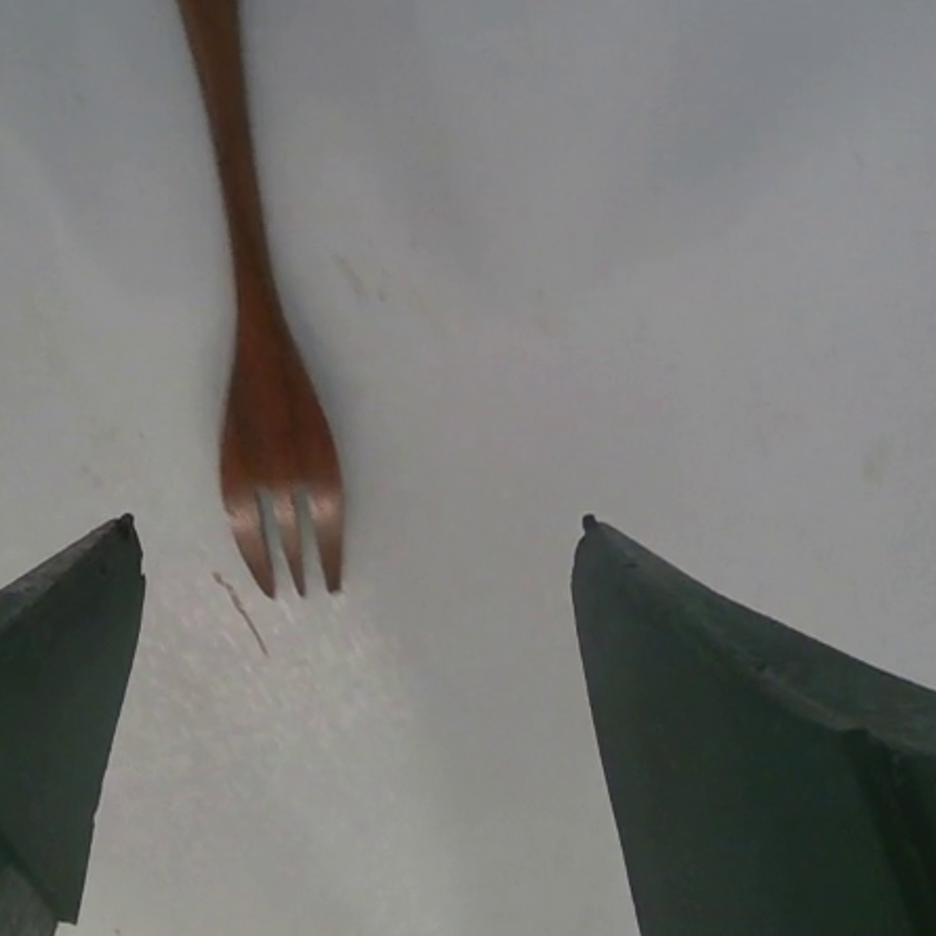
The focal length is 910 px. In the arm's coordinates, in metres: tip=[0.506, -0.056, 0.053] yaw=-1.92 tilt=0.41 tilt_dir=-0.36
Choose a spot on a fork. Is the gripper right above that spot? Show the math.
Fork: pixel (280, 457)
Going straight down, the gripper lands at: (355, 427)
Error right in the picture ≈ -0.015 m
Error up in the picture ≈ -0.005 m
Picture right, in the arm's axes = (cos(yaw), sin(yaw)) = (cos(-1.92), sin(-1.92)) = (-0.342, -0.940)
Picture up, in the arm's axes = (-sin(yaw), cos(yaw)) = (0.940, -0.342)
Move = error right × picture right + error up × picture up = -0.015 × (-0.342, -0.940) + (-0.005) × (0.940, -0.342) = (0.000, 0.016) m
Target = tip + move = (0.506, -0.056) + (0.000, 0.016) = (0.506, -0.040) m
Distance to move = √(0.000² + 0.016²) = 0.016 m
Lined up (within 0.02 m)? 0.016 < 0.02, so yes
